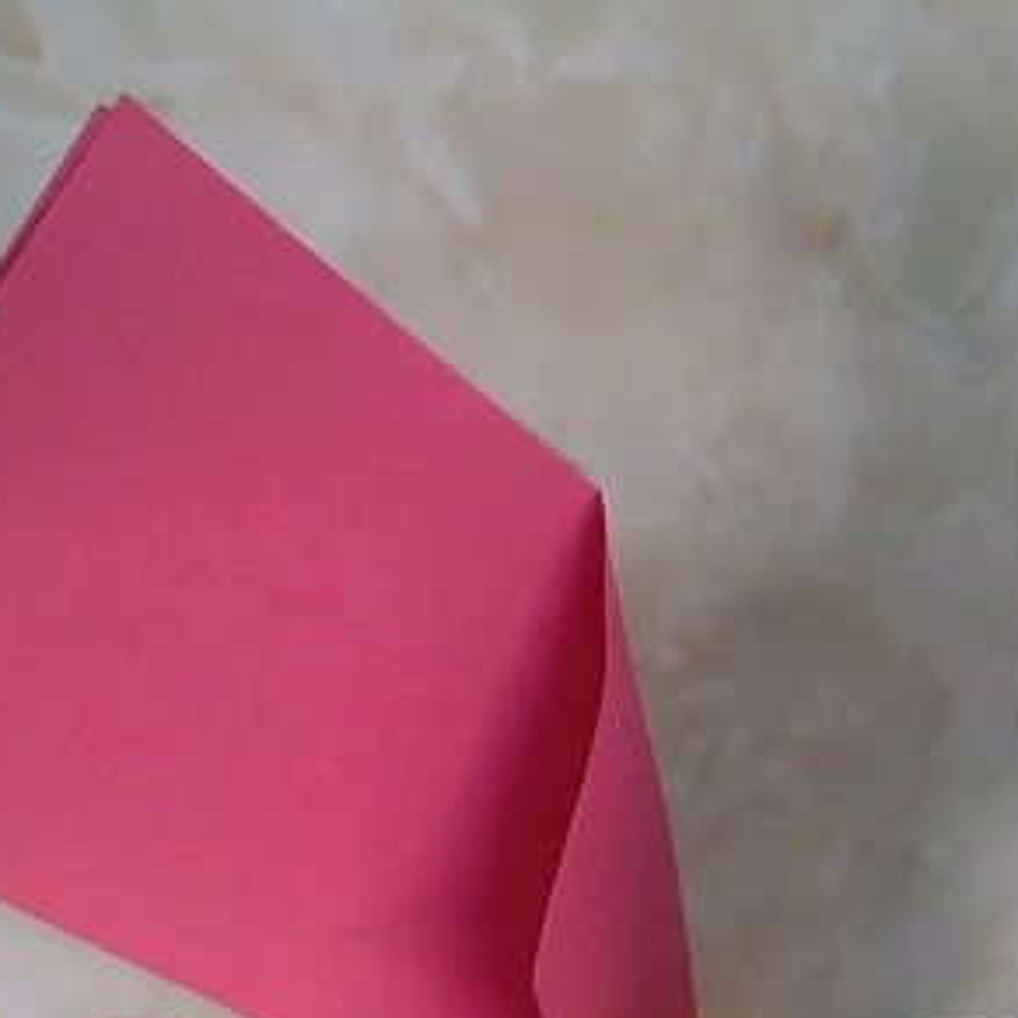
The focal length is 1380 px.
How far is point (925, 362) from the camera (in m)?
0.27
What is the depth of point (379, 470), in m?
0.20
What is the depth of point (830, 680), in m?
0.26
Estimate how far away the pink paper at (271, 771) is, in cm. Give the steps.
True span ≈ 9.5 cm
Endpoints: (151, 966), (496, 411)
Apparent span = √((496 - 151)² + (966 - 411)²) = 653 px
Depth = focal length × true span / apparent span = 1380 × 9.5 / 653 = 20.1 cm
